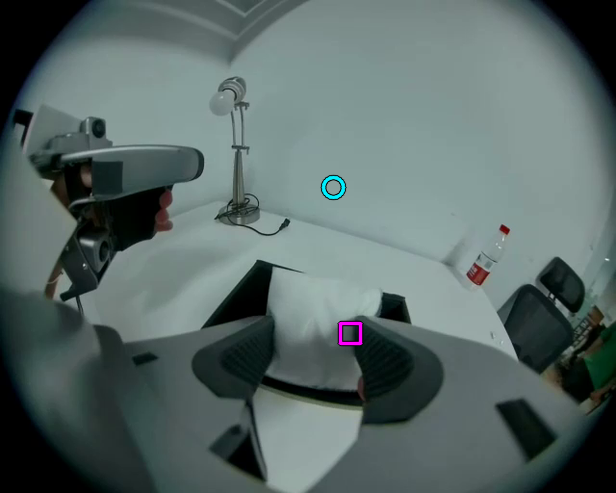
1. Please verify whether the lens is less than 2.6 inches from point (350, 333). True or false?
False
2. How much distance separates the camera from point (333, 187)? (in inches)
The camera is 18.6 inches from point (333, 187).
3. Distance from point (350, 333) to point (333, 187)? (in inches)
It's about 18.3 inches.
